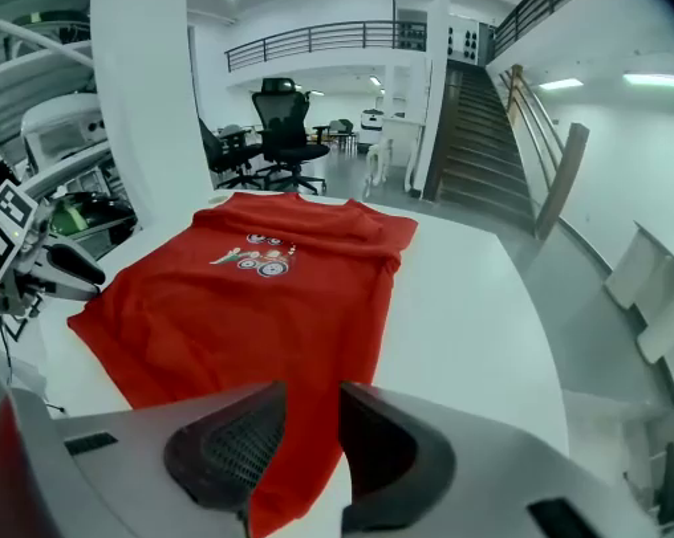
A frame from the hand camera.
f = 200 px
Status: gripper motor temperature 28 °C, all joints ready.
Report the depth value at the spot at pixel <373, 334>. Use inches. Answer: 6.9 inches
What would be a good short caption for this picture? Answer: Robot gripper over a red shirt
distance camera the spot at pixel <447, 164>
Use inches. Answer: 86.0 inches
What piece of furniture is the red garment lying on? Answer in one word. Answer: Table
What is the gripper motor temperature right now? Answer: The gripper motor temperature is 28 °C.
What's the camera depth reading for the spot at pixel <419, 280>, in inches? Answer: 10.6 inches
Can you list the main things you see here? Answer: Red shirt, white table, office chairs, staircase, railings, gripper
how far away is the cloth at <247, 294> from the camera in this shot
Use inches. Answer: 8.4 inches
